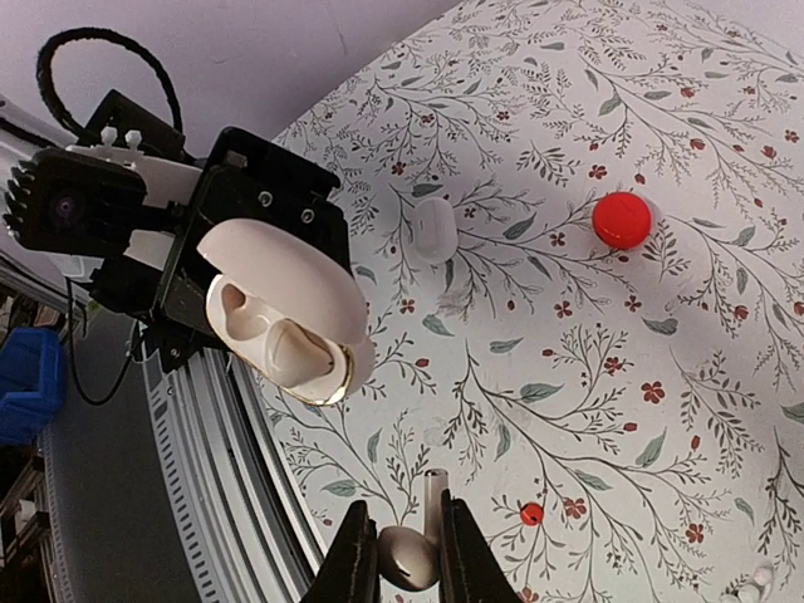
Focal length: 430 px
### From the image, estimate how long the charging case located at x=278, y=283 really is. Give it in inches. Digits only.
2.3

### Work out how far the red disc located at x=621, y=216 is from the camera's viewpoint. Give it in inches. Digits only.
11.9

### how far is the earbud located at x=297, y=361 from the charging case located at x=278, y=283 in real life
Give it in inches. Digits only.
0.9

